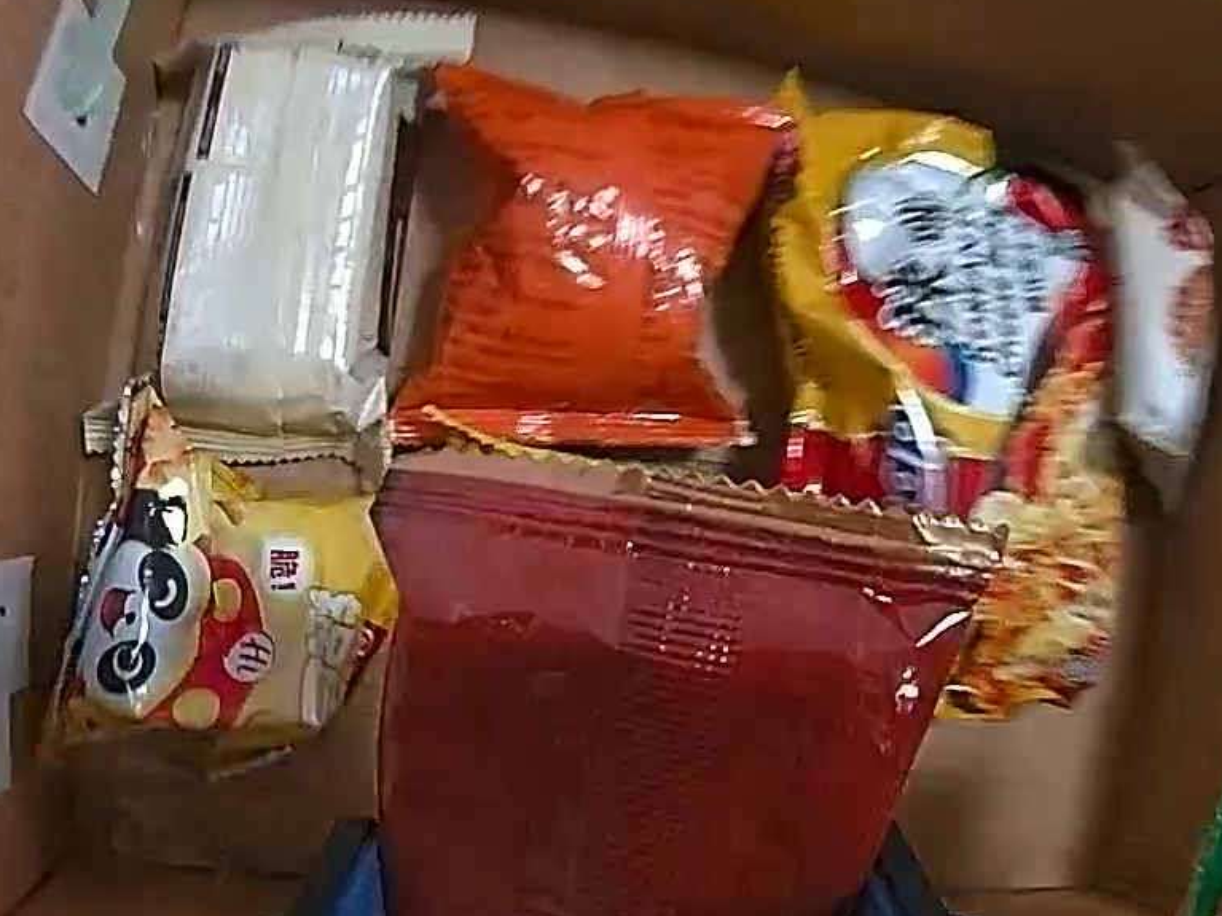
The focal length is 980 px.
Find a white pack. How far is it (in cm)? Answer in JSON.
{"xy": [284, 244], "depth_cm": 19.0}
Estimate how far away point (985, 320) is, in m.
0.223
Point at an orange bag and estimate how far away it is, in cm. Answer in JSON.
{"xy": [588, 279], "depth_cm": 20.2}
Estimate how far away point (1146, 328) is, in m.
0.221
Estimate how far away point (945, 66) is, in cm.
22.5
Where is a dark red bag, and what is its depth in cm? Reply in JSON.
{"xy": [650, 768], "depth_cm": 9.9}
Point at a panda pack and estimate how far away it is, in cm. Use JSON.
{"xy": [222, 610], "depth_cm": 18.8}
